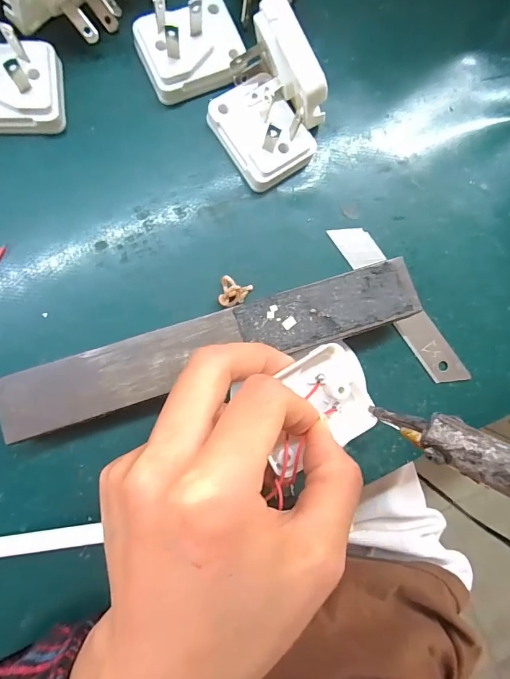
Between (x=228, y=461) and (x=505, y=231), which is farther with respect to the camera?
(x=505, y=231)

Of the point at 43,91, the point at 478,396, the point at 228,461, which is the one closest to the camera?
the point at 228,461

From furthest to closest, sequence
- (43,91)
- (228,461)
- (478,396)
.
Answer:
1. (478,396)
2. (43,91)
3. (228,461)

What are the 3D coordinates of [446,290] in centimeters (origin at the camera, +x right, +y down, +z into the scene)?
(10.2, -2.6, 21.4)

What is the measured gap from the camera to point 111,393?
16.6cm

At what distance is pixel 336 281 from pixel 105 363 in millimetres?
108

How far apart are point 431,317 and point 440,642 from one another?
0.843ft

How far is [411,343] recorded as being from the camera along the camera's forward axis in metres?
0.209

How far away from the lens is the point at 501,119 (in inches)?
8.90

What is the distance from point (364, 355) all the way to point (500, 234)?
0.104 m

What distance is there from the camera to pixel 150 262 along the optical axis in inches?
7.52

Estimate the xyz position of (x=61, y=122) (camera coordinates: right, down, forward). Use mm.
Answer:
(-91, -102, 187)

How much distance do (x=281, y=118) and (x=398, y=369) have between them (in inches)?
5.38

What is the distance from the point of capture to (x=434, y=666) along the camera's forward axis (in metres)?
0.278

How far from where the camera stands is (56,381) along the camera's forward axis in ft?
0.539

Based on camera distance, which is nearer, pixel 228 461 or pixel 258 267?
pixel 228 461

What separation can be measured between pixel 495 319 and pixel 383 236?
7.5cm

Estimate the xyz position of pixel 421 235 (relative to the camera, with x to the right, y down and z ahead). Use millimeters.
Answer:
(89, -56, 215)

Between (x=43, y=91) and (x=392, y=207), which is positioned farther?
(x=392, y=207)

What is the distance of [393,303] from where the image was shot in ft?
0.603

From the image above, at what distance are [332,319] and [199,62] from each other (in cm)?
13.8

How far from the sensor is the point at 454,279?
216 millimetres

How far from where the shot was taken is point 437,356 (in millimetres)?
210
